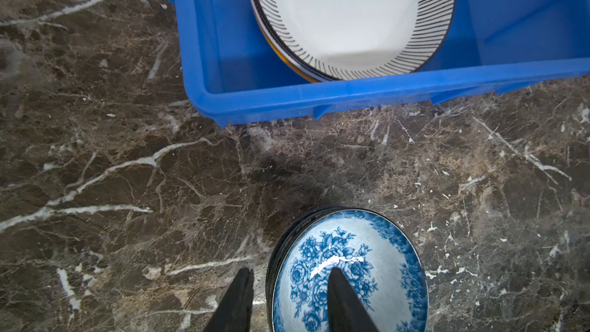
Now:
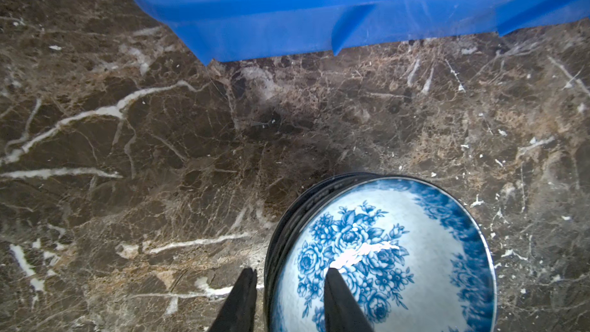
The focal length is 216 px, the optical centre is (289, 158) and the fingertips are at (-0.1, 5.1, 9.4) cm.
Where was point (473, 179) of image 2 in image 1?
[426, 209]
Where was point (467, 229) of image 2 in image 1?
[405, 244]
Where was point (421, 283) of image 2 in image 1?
[383, 290]
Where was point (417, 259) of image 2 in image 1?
[379, 271]
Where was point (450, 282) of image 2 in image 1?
[400, 286]
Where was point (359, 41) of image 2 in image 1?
[333, 111]
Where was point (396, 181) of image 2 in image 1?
[354, 212]
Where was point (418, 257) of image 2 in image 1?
[380, 269]
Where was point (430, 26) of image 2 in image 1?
[384, 101]
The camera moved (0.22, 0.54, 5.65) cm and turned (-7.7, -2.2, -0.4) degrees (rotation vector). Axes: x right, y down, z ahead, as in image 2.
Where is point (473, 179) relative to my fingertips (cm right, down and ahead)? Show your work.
Same point in image 1: (426, 209)
Lens distortion: small
Without the rotation = (426, 209) rotated by (7.7, 2.2, 0.4) degrees = (434, 181)
Shift in x = 434 − 473 = -39 px
Pixels from centre = 434 − 289 = 145 px
Depth = (focal length × move right − pixels from centre × move ahead) ÷ shift = (216 × 0.22 − 145 × 5.65) ÷ (-39) = (47.52 − 819.25) ÷ (-39) = -771.73 ÷ (-39) = 19.8 cm
Right of the camera = (x − centre x) × depth ÷ focal length = (473 − 289) × 19.8 ÷ 216 = 16.9 cm
Down from the camera = (y − centre y) × depth ÷ focal length = (179 − 158) × 19.8 ÷ 216 = 1.9 cm
From the fingertips = (right, down, depth) − fingertips = (16.9, 1.9, 19.8) − (-0.1, 5.1, 9.4) = (17.0, -3.2, 10.4) cm
Is that point where the fingertips would close? no
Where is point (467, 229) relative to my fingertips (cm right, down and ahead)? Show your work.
Same point in image 1: (405, 244)
Lens distortion: small
Without the rotation = (405, 244) rotated by (7.7, 2.2, 0.4) degrees = (410, 214)
Shift in x = 410 − 467 = -57 px
Pixels from centre = 410 − 289 = 121 px
Depth = (focal length × move right − pixels from centre × move ahead) ÷ shift = (216 × 0.22 − 121 × 5.65) ÷ (-57) = (47.52 − 683.65) ÷ (-57) = -636.13 ÷ (-57) = 11.2 cm
Right of the camera ≈ 9.3 cm
Down from the camera ≈ 3.4 cm
From the fingertips = (right, down, depth) − fingertips = (9.3, 3.4, 11.2) − (-0.1, 5.1, 9.4) = (9.4, -1.7, 1.8) cm
Is that point where the fingertips would close? no
